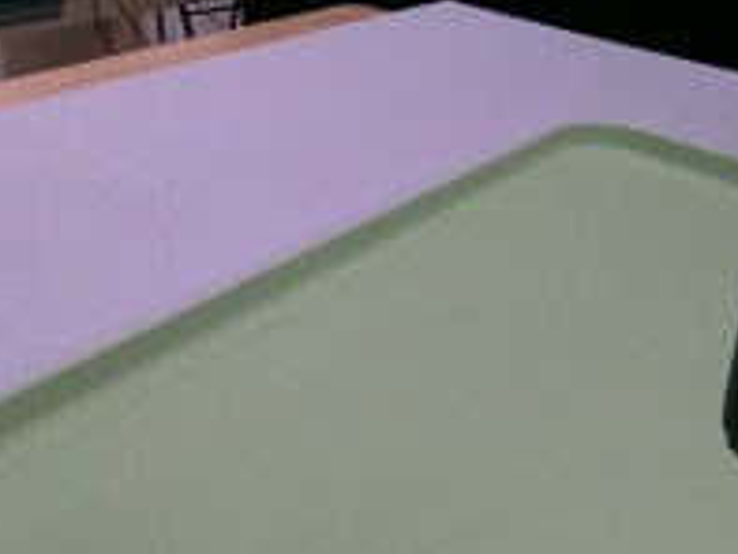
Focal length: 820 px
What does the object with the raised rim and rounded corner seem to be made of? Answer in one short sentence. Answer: It seems to be made of smooth plastic.
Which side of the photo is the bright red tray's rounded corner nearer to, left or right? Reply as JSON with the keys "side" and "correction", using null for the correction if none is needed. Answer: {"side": "right", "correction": "The tray is green, not bright red."}
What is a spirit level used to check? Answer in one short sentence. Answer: It is used to check whether a surface is perfectly horizontal or vertical.
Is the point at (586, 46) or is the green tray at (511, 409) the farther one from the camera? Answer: point at (586, 46)
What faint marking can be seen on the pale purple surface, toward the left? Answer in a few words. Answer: A faint, thin curved line
